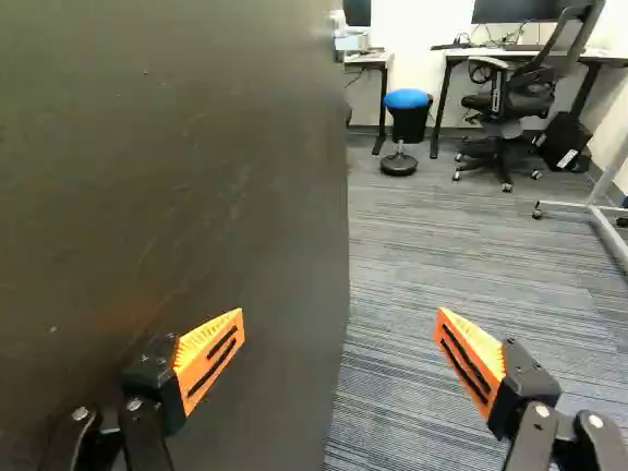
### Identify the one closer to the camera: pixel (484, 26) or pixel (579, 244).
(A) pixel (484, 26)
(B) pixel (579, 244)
(B) pixel (579, 244)

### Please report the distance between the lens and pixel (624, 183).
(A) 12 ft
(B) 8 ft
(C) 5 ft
(C) 5 ft

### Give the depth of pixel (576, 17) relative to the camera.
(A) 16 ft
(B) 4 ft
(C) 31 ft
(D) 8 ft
(B) 4 ft

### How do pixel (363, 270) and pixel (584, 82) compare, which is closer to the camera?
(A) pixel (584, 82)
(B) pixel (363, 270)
(B) pixel (363, 270)

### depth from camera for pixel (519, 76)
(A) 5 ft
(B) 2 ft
(A) 5 ft

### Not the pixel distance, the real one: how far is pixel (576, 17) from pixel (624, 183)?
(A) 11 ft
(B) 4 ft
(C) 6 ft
(B) 4 ft

